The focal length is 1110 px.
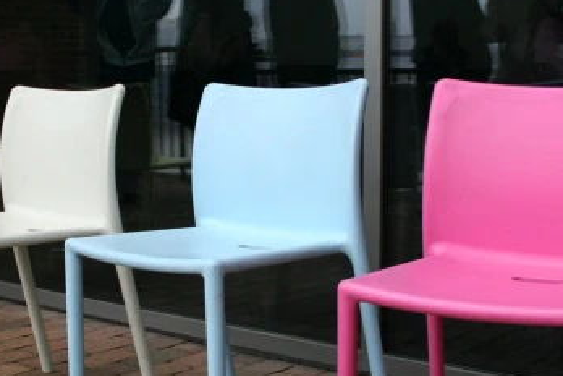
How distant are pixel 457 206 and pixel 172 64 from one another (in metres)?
1.58

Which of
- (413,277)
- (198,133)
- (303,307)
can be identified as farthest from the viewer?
(303,307)

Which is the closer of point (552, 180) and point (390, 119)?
point (552, 180)

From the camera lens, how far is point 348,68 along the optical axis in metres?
3.26

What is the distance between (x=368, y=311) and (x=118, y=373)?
1.06 metres

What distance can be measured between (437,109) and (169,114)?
5.05 ft

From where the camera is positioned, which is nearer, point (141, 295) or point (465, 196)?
point (465, 196)

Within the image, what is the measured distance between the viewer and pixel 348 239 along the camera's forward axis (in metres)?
2.55

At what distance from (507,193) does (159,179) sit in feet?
5.63

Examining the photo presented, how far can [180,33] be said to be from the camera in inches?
146

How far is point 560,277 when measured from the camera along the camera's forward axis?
219 cm

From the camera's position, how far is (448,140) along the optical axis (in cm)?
241

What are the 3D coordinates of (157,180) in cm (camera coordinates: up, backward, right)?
(3, -383, -43)

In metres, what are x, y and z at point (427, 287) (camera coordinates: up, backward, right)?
(-0.18, -2.06, 0.27)

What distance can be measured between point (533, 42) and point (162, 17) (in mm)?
1354

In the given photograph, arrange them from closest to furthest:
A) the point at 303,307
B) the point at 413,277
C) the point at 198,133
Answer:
the point at 413,277, the point at 198,133, the point at 303,307

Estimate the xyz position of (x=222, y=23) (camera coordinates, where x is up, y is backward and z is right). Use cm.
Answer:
(53, -357, -19)

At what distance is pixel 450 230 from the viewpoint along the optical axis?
242 centimetres

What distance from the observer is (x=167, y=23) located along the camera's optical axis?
374 centimetres

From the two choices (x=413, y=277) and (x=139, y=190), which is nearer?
(x=413, y=277)

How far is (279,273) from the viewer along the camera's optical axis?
353cm

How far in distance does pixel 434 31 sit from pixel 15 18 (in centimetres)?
187

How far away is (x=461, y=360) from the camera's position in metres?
3.15
